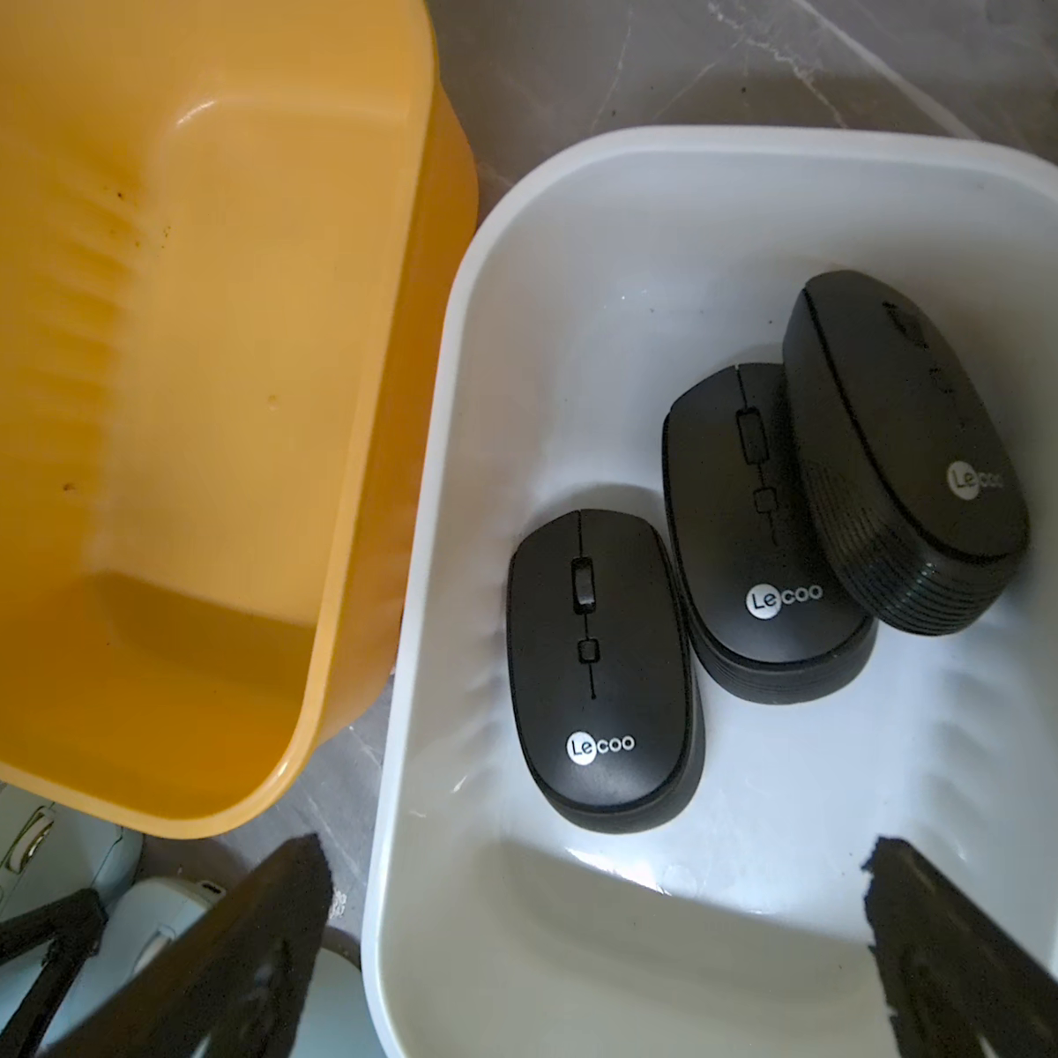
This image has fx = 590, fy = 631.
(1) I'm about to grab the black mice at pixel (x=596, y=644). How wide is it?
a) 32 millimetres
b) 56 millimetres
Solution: b) 56 millimetres
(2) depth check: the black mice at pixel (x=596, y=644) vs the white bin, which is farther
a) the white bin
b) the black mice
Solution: a) the white bin
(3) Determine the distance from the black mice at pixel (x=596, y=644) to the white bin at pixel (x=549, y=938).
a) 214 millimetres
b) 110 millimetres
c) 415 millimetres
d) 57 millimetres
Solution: b) 110 millimetres
